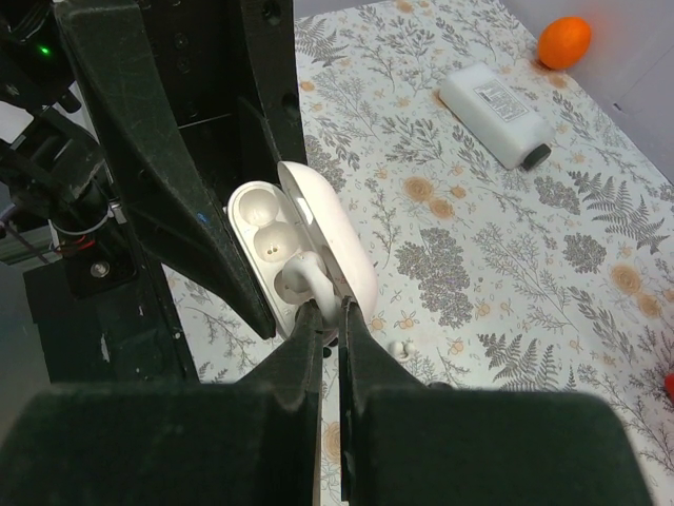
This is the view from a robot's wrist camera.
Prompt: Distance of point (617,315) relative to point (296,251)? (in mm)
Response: approx. 502 mm

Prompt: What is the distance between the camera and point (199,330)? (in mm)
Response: approx. 443 mm

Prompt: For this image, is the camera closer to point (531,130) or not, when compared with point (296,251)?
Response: nope

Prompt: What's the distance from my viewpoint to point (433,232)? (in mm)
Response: approx. 526 mm

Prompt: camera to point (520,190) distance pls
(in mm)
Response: approx. 570 mm

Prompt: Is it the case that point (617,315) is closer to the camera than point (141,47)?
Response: nope

